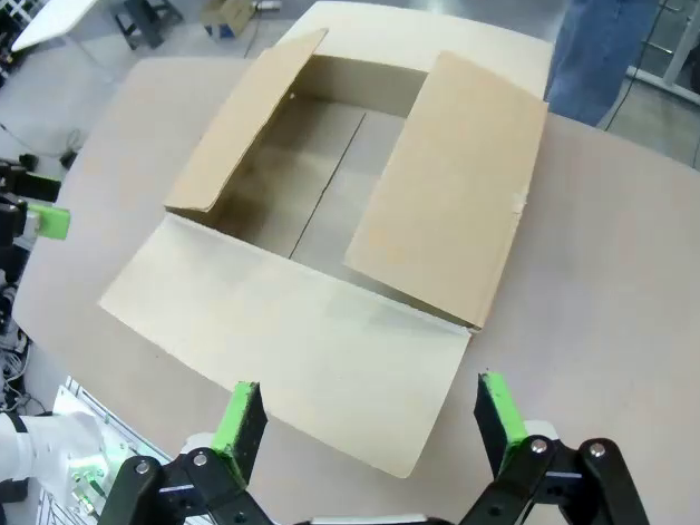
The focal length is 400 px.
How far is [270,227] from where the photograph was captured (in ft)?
1.615

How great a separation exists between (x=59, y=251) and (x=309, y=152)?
1.589 ft

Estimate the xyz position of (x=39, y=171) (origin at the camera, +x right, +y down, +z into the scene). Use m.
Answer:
(-2.028, -0.613, 2.027)

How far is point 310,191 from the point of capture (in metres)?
0.496

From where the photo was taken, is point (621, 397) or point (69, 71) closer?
point (621, 397)

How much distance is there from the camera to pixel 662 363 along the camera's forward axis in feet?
1.118

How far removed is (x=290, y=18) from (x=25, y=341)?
7.442ft

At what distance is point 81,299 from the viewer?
53.9cm

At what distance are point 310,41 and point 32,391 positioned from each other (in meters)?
2.208

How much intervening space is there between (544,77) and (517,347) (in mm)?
294

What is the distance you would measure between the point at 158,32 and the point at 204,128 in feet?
7.234

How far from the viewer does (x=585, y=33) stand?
2.171 ft

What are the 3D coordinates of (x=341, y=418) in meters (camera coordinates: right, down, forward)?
(-0.006, 0.115, 0.281)

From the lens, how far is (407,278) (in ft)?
0.983

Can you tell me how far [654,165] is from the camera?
0.408 m

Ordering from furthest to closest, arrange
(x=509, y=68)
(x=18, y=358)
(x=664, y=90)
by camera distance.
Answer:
(x=18, y=358), (x=664, y=90), (x=509, y=68)

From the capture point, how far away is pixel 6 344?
5.060ft

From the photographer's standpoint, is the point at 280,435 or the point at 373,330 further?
the point at 280,435

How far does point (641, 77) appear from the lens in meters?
1.347

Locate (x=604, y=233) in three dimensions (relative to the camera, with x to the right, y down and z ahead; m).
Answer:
(0.295, -0.035, 0.401)

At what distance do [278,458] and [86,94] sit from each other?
283.1cm

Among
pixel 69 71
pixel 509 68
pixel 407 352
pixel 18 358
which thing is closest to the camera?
pixel 407 352

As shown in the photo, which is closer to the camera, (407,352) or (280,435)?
(407,352)
